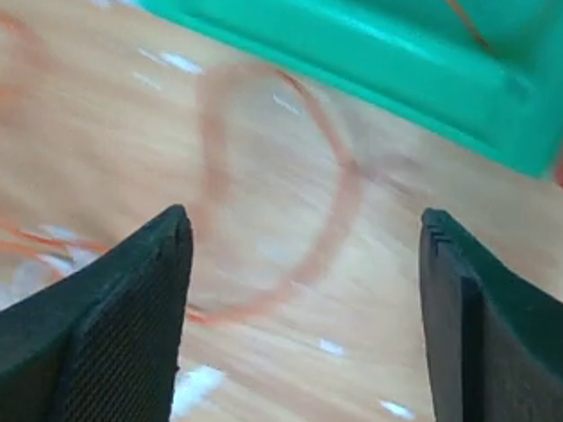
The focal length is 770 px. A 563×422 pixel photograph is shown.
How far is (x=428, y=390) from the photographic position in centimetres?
23.0

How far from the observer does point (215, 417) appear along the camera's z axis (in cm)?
25.3

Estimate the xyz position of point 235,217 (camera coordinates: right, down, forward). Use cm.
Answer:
(-1.4, 0.2, 24.6)

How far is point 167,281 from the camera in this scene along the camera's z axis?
0.421 feet

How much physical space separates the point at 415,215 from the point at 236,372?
0.250ft

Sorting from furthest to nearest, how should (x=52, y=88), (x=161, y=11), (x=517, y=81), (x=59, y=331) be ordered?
(x=52, y=88), (x=161, y=11), (x=517, y=81), (x=59, y=331)

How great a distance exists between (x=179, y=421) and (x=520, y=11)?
16.5 cm

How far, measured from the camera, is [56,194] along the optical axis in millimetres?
268

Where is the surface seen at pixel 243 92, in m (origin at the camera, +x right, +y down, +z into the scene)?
(-0.012, -0.038, 0.242)

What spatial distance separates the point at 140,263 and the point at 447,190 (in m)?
0.129

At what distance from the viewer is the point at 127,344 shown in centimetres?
10.5

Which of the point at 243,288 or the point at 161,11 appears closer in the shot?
the point at 161,11

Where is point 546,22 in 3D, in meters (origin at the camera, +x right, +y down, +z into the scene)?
(0.073, -0.052, 0.204)

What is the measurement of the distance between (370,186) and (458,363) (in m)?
0.131

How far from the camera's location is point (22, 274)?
10.72 inches

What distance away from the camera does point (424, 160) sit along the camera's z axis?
224 mm

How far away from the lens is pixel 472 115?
0.183 metres

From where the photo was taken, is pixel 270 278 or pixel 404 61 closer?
pixel 404 61

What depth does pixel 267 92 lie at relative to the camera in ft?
0.785

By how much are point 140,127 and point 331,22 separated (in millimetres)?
93

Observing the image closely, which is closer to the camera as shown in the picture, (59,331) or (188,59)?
(59,331)

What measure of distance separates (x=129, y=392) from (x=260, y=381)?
0.144 metres

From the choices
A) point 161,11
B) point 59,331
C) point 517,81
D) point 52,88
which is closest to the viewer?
point 59,331
